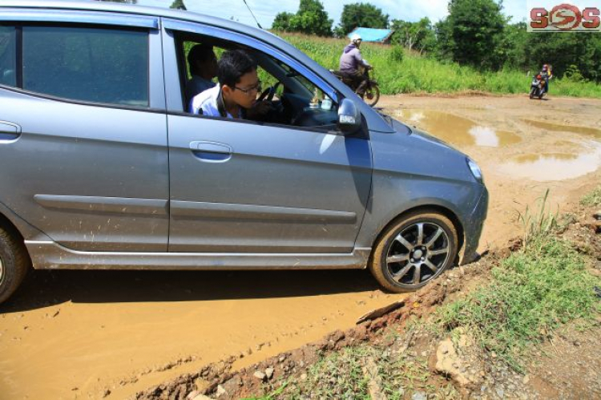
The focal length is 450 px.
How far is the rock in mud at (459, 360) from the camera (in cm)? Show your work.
Opposite edges: (461, 333), (461, 387)
True size ≈ 29.4 cm
Size in the image = 387 - 333 = 54 px
Depth = focal length × true size / size in the image = 450 × 29.4 / 54 = 245.0 cm
